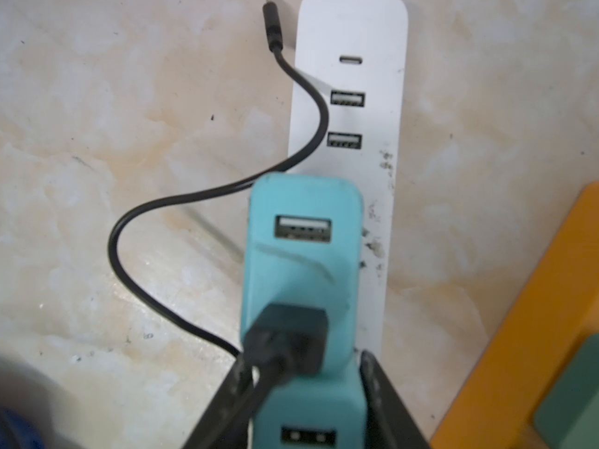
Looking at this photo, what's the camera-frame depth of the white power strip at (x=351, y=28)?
The z-distance from the camera to the white power strip at (x=351, y=28) is 0.130m.
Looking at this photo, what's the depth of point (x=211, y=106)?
The z-distance from the camera to point (x=211, y=106) is 0.134m.
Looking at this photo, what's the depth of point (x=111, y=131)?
The z-distance from the camera to point (x=111, y=131) is 0.135m.
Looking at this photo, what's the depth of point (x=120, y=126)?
The z-distance from the camera to point (x=120, y=126) is 0.135m.
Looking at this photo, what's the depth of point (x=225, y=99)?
The z-distance from the camera to point (x=225, y=99) is 0.134m.
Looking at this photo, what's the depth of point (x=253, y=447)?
The z-distance from the camera to point (x=253, y=447) is 0.075m.
